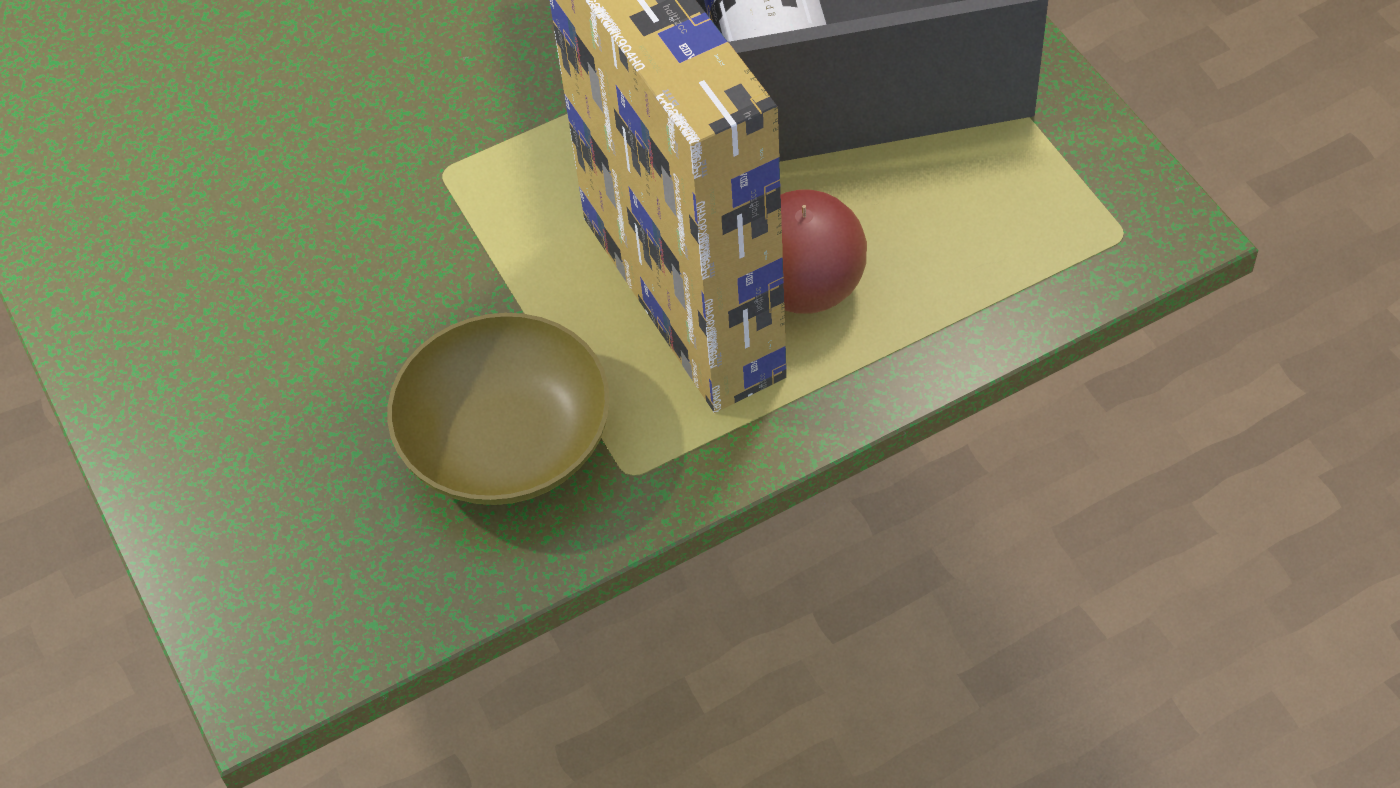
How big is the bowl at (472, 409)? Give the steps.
Physical size ≈ 14.2 cm
Endpoints: (387, 409), (607, 409)
Size in pixels = 607 - 387 = 220 px
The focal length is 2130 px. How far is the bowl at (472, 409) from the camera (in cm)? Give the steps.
Depth = focal length * physical size / size in pixels = 2130 * 14.2 / 220 = 137.5 cm
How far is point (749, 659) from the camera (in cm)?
209.9
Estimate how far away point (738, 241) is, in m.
1.270
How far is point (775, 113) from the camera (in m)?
1.194
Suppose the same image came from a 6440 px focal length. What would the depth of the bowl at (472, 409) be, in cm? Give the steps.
Depth = focal length * physical size / size in pixels = 6440 * 14.2 / 220 = 415.7 cm
